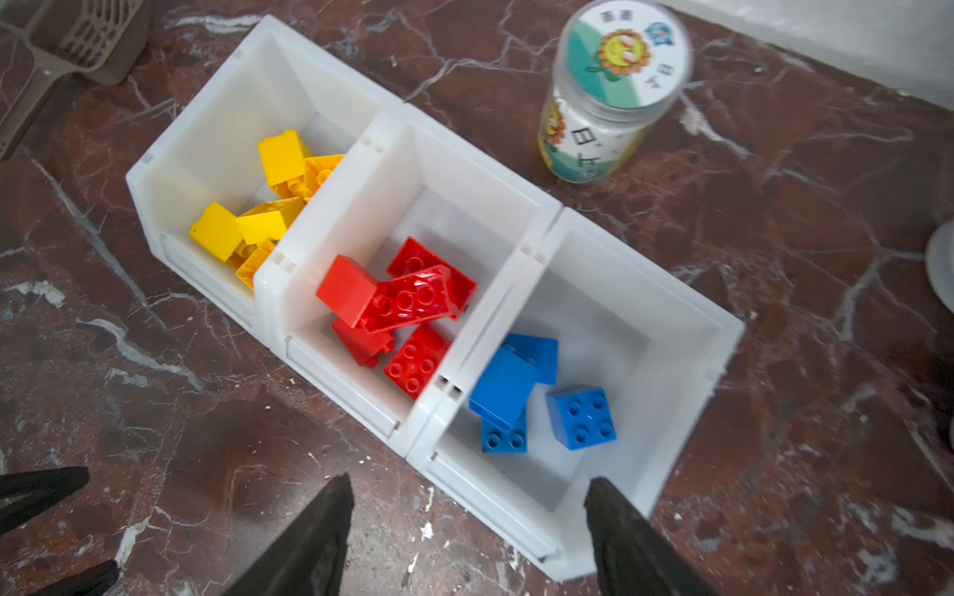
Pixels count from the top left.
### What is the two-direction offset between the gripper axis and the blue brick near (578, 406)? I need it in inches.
In the end effector's frame, pointing the fingers straight at the blue brick near (578, 406) calls for a shift of 2.8 in right and 2.7 in down.

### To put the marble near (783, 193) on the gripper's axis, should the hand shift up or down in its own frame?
In the gripper's frame, the vertical direction toward the marble near (783, 193) is up.

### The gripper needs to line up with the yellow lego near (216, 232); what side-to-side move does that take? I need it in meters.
The arm's lateral step to align the jaws with the yellow lego near (216, 232) is 0.192 m left.

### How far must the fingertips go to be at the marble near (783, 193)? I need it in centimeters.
The marble near (783, 193) lies roughly 36.0 cm from the fingertips.

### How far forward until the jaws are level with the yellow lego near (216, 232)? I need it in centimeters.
The yellow lego near (216, 232) lies ahead of the gripper tips, along the gripper axis, by 18.5 cm.

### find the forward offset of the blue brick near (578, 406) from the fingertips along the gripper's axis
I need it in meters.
The gripper's remaining advance to be level with the blue brick near (578, 406) is 0.105 m.

